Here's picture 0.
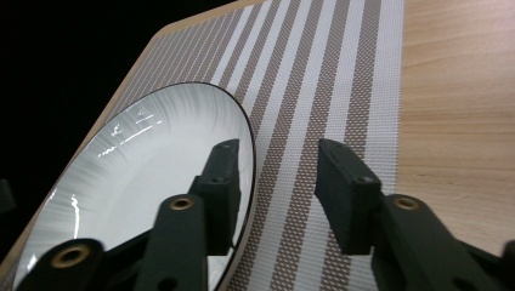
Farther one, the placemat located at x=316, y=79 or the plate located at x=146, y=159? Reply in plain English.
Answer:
Out of the placemat located at x=316, y=79 and the plate located at x=146, y=159, the one further from the camera is the plate.
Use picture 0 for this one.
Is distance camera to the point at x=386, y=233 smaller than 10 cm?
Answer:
Yes
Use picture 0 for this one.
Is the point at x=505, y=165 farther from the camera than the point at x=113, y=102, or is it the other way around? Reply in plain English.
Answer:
Of the point at x=505, y=165 and the point at x=113, y=102, the one sitting further away is the point at x=113, y=102.
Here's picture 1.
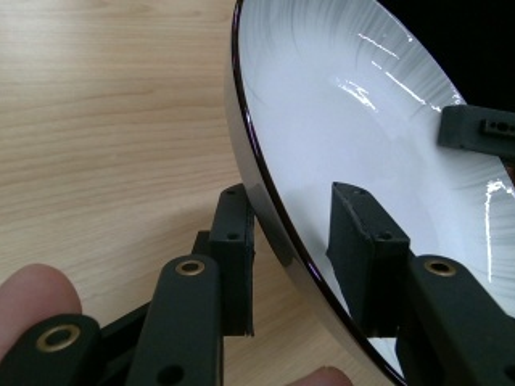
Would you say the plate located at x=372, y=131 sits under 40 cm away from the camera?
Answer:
Yes
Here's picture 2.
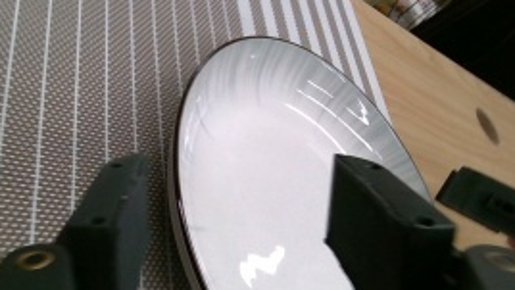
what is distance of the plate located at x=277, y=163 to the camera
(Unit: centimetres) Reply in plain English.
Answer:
The range from the camera to the plate located at x=277, y=163 is 22.0 cm.
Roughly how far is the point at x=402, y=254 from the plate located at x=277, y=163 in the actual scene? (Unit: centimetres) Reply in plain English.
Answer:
The distance from the point at x=402, y=254 to the plate located at x=277, y=163 is 14.9 cm.
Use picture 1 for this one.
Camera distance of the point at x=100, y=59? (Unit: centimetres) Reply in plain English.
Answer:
Looking through the camera, the point at x=100, y=59 is about 23.4 cm away.
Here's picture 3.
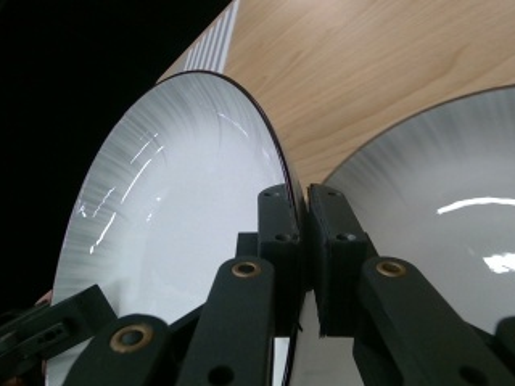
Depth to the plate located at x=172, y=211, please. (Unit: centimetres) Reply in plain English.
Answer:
Judging by eye, the plate located at x=172, y=211 is 19.0 cm from the camera.
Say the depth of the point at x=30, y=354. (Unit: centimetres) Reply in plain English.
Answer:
From the viewpoint of this photo, the point at x=30, y=354 is 17.8 cm away.
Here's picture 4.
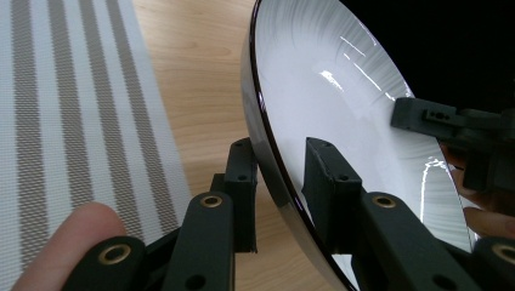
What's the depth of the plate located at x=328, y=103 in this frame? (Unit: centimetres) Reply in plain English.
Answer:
In this image, the depth of the plate located at x=328, y=103 is roughly 18.4 cm.
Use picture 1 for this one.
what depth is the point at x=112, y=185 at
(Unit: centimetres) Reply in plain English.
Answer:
The camera's distance to the point at x=112, y=185 comes out to 18.8 cm.
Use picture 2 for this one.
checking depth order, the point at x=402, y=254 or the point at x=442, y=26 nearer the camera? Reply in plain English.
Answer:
Between the point at x=402, y=254 and the point at x=442, y=26, the one that comes first in depth is the point at x=402, y=254.
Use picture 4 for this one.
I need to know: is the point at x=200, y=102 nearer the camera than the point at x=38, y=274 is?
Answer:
No
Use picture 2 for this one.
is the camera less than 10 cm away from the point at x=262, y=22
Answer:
No
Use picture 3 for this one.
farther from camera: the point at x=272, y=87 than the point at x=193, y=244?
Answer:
Yes
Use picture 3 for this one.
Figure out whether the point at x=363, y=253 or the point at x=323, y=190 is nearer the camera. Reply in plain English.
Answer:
Checking the point at x=323, y=190 against the point at x=363, y=253, the one with less depth is the point at x=363, y=253.
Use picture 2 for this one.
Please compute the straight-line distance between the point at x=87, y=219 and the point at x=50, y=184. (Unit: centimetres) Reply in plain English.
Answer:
The vector from the point at x=87, y=219 to the point at x=50, y=184 has a length of 7.9 cm.
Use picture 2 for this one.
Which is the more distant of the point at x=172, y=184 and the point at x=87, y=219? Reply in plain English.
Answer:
Of the point at x=172, y=184 and the point at x=87, y=219, the more remote from the camera is the point at x=172, y=184.
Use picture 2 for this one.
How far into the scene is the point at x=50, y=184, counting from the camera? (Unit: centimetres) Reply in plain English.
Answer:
Measured from the camera, the point at x=50, y=184 is 13.7 cm away.
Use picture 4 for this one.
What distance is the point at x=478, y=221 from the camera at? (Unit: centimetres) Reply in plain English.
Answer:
Relative to the camera, the point at x=478, y=221 sits at a depth of 19.4 cm.
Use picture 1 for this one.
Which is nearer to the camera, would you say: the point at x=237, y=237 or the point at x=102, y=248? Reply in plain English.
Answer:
Comparing how far the point at x=237, y=237 and the point at x=102, y=248 are from the camera, the nearer is the point at x=237, y=237.
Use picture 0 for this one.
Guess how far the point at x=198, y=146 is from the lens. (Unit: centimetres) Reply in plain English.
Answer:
Measured from the camera, the point at x=198, y=146 is 19.5 cm away.
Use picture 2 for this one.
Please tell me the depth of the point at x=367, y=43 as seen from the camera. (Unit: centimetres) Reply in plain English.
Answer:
Along the camera's viewing axis, the point at x=367, y=43 is 38.6 cm out.
